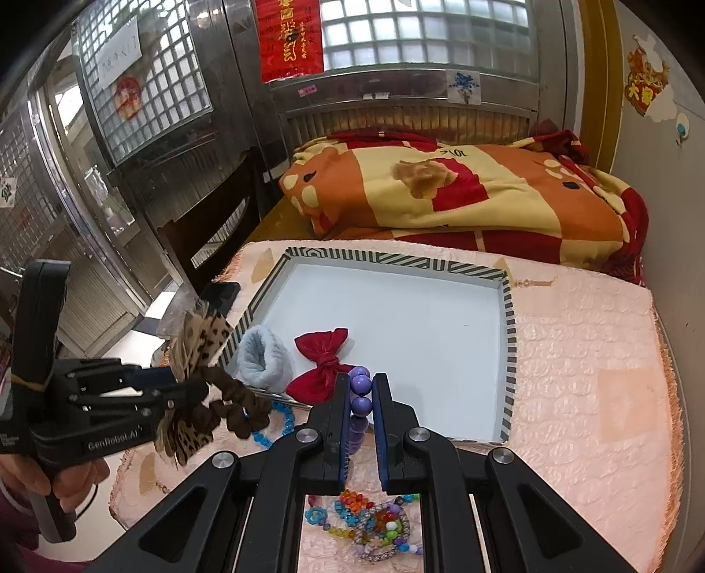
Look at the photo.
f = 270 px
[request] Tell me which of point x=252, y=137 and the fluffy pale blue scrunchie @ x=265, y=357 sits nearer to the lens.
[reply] the fluffy pale blue scrunchie @ x=265, y=357
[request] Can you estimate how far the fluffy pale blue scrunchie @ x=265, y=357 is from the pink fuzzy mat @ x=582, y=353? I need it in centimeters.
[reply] about 39.7 cm
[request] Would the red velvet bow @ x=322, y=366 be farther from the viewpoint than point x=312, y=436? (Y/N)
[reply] Y
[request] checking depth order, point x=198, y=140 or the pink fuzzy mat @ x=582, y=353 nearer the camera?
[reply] the pink fuzzy mat @ x=582, y=353
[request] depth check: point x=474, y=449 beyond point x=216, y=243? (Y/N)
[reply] N
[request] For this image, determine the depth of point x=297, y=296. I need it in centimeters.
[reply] about 38.7 cm
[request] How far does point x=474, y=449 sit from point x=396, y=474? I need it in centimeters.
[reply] about 21.7 cm
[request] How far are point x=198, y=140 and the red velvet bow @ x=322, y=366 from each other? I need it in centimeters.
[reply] about 79.1 cm
